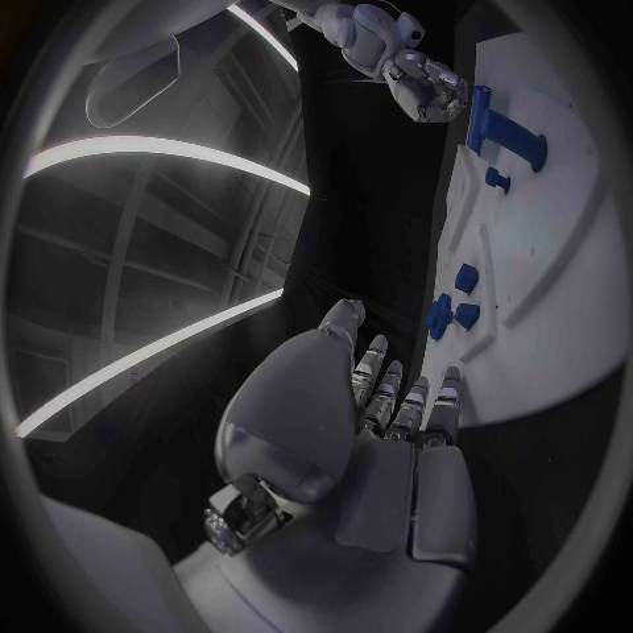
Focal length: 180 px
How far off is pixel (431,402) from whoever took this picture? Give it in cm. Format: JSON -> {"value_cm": 15.6}
